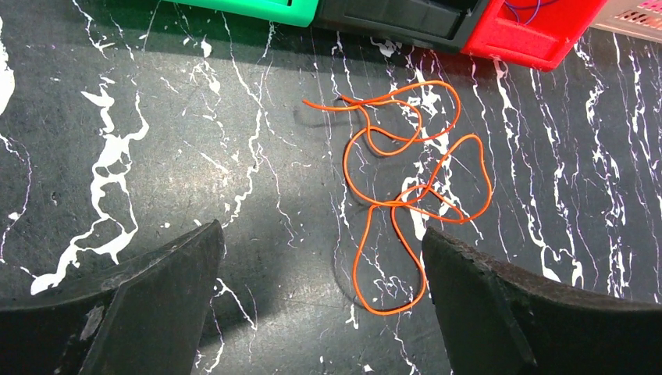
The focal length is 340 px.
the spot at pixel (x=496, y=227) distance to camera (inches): 11.3
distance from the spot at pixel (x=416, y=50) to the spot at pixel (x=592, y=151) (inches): 10.2
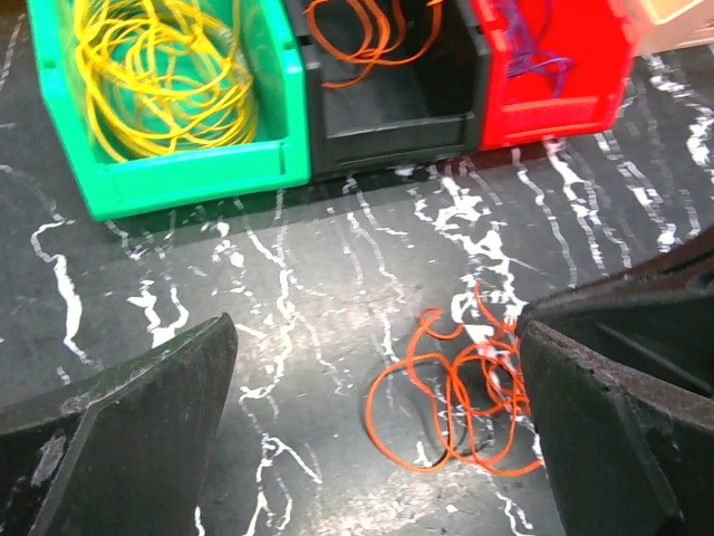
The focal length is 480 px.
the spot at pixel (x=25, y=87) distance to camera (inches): 12.0
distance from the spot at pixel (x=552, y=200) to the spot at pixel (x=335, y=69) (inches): 7.5
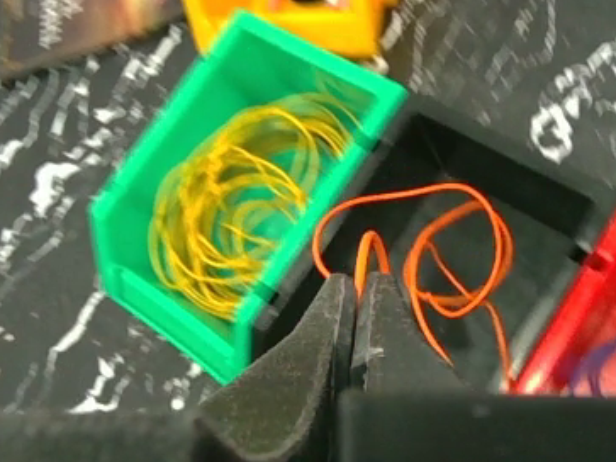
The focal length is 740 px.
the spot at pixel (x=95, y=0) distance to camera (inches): 22.6
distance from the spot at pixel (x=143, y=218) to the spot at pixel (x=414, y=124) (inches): 6.6
